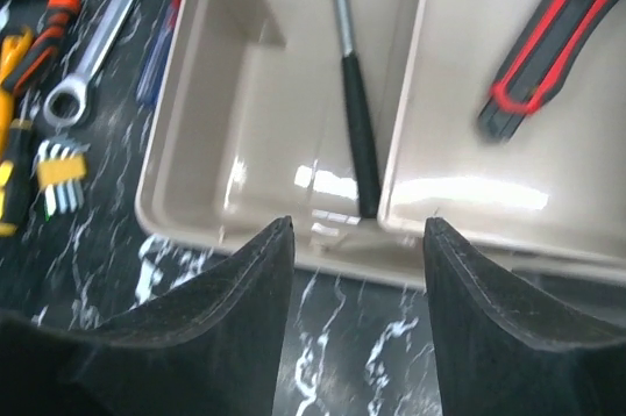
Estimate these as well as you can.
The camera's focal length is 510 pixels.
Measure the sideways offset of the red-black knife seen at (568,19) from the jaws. right 0.112m
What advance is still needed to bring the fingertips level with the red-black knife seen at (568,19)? 0.147m
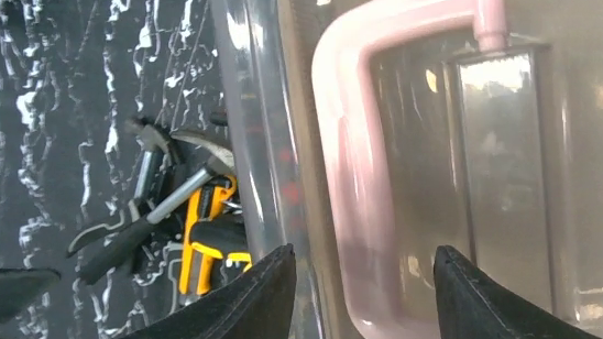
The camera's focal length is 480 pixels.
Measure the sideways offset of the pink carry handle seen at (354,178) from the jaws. left 0.002m
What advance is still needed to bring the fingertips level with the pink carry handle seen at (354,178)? 0.008m
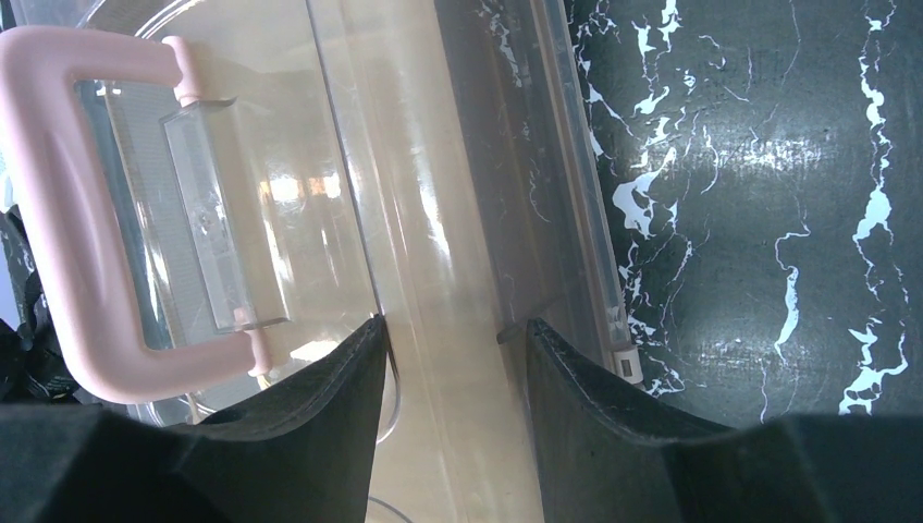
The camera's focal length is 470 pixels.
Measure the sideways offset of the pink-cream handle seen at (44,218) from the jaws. left 0.135m
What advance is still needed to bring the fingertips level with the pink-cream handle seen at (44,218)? 0.031m
